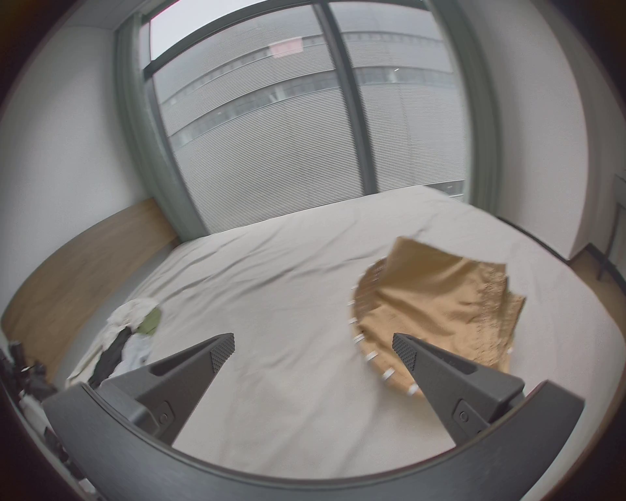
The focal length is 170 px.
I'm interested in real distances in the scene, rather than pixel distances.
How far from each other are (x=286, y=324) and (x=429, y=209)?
2.467 ft

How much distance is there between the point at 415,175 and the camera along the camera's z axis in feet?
3.337

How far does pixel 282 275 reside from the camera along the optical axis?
1.725ft

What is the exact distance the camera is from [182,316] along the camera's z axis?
0.468 m

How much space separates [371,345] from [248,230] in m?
1.003

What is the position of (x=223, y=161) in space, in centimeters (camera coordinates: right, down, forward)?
(-65.4, -66.4, 106.6)

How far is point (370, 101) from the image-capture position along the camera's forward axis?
0.799 meters

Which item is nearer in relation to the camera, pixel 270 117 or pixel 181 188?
pixel 270 117

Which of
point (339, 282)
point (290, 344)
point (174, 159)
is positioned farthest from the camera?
point (174, 159)

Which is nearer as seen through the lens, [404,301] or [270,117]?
[404,301]

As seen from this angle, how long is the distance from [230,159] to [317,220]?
83.4 centimetres

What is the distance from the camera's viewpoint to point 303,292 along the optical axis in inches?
17.39

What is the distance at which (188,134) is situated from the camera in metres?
0.937

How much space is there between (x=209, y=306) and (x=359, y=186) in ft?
3.827

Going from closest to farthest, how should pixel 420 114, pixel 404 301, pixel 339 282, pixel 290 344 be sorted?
1. pixel 404 301
2. pixel 290 344
3. pixel 339 282
4. pixel 420 114

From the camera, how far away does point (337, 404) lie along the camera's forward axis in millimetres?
203

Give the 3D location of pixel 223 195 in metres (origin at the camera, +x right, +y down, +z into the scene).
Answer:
(-0.694, -0.439, 1.196)

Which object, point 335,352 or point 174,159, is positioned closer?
point 335,352

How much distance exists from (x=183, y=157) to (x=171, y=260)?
0.813 m

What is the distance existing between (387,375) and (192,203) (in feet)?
5.285

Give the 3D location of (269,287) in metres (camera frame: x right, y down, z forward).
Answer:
(-0.129, 0.107, 0.496)

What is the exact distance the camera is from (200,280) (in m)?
0.631

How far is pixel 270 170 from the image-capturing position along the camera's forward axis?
110.8 centimetres
